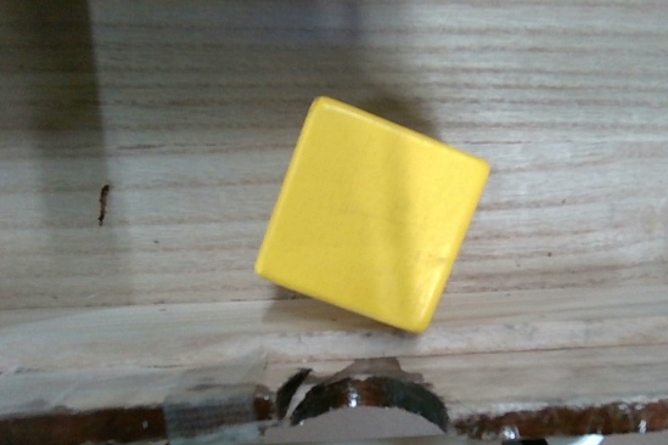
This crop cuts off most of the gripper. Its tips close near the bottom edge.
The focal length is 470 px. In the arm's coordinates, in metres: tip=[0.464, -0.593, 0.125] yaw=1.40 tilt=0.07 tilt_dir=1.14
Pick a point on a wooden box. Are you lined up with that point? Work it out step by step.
Wooden box: at (612, 84)
Spot straight below the gripper: (363, 432)
Error right in the image ~ 0.094 m
Error up in the image ~ 0.121 m
Image right, in the arm's axes = (cos(yaw), sin(yaw)) = (cos(1.40), sin(1.40)) = (0.170, 0.985)
Image up, in the arm's axes = (-sin(yaw), cos(yaw)) = (-0.985, 0.170)
Move = error right * image right + error up * image up = 0.094 * (0.170, 0.985) + 0.121 * (-0.985, 0.170) = (-0.103, 0.113) m
Goal = tip + move = (0.464, -0.593) + (-0.103, 0.113) = (0.361, -0.480) m
Distance to move = sqrt((-0.103)**2 + 0.113**2) = 0.153 m
Lined up (within 0.02 m)? 0.153 >= 0.02, so no
